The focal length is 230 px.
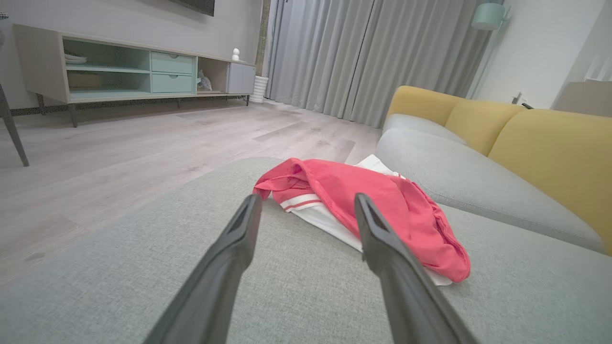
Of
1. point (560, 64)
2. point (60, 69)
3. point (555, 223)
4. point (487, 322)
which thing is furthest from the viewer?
point (560, 64)

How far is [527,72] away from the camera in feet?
6.02

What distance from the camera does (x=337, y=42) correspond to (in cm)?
335.5

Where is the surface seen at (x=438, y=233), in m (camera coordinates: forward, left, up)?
(0.287, -0.164, -0.064)

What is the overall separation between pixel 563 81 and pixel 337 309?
2.15m

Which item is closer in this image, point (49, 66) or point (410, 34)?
point (49, 66)

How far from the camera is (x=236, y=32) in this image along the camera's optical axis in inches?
110.69

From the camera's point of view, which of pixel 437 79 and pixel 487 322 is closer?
pixel 487 322

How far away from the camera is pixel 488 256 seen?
0.985 feet

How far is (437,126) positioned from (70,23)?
2.83 m

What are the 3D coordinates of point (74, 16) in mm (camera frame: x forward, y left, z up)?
(1352, 1449, 1045)

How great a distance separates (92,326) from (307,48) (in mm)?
3963

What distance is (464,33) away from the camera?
2.90 metres

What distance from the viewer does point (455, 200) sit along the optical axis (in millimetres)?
619

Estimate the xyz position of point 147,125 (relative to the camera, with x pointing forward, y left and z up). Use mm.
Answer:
(1599, 1099, 396)

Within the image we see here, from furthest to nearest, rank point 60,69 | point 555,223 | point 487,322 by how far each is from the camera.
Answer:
point 60,69 > point 555,223 > point 487,322

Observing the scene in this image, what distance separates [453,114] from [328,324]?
276.6cm

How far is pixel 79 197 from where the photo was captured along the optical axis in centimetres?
81.6

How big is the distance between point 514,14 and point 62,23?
156.58 inches

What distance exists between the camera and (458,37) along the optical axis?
2.94 meters

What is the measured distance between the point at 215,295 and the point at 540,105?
2.32 m

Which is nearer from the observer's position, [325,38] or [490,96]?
[490,96]

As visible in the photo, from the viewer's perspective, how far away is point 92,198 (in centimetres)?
83.0
